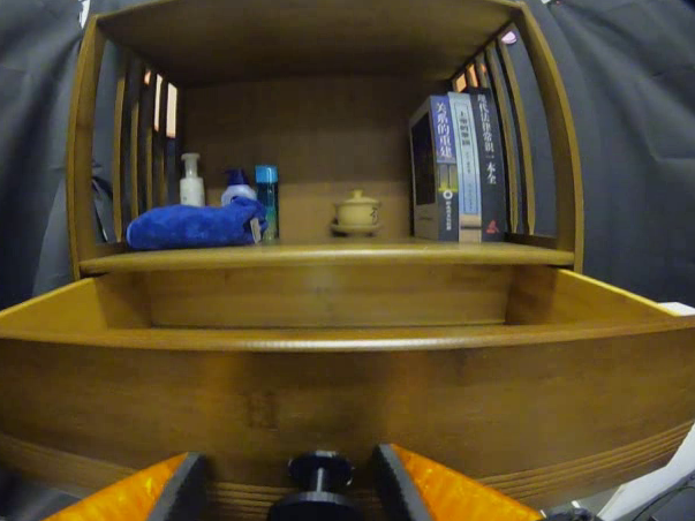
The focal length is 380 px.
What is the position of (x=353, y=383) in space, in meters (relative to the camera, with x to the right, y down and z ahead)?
(0.003, 0.057, 0.146)

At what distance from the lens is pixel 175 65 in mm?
574

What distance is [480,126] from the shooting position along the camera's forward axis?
0.539 m

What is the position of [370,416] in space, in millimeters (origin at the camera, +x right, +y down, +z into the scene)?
(12, 76, 149)

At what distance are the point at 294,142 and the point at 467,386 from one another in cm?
69.4

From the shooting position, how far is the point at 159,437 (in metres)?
0.146

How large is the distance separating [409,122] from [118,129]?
55.7 cm

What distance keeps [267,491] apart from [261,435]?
0.140ft

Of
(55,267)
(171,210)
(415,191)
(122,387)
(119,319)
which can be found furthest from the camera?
(55,267)

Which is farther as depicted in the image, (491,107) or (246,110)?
(246,110)

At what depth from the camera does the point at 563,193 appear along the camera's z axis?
396mm

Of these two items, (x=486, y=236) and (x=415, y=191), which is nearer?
(x=486, y=236)

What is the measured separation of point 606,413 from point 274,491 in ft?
0.621

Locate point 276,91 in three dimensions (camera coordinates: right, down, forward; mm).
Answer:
(-134, -415, 718)

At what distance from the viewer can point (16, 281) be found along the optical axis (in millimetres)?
783

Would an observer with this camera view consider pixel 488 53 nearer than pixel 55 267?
Yes

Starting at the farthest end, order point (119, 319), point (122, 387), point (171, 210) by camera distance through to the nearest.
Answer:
point (171, 210) > point (119, 319) > point (122, 387)

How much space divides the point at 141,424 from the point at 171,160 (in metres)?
0.646

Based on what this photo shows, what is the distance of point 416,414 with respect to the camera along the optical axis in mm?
150

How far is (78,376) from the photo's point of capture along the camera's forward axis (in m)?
0.140

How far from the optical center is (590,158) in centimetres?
131.5

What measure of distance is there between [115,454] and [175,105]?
746 millimetres

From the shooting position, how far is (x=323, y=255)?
1.246ft
